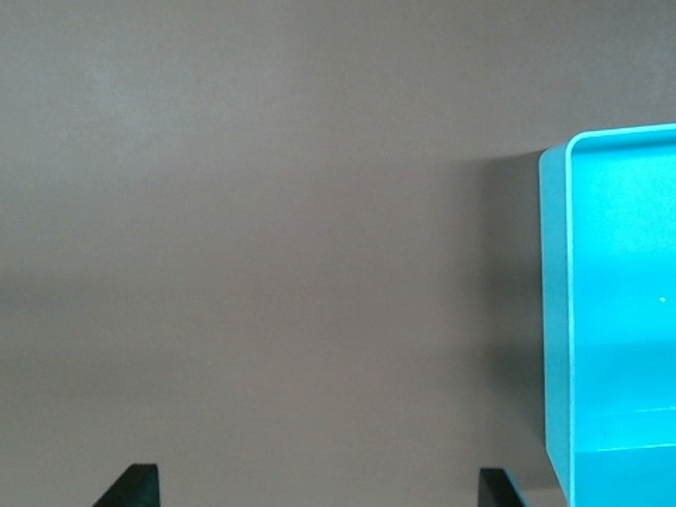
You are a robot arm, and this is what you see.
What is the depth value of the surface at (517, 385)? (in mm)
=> 520 millimeters, roughly.
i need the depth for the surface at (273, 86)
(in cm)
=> Maybe 49.2 centimeters.
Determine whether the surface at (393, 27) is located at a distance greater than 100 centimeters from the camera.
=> No
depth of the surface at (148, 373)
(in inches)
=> Roughly 21.4 inches from the viewpoint.
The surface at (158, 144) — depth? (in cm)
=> It's roughly 50.7 centimeters from the lens.
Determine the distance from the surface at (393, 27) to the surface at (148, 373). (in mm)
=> Approximately 399 millimeters.
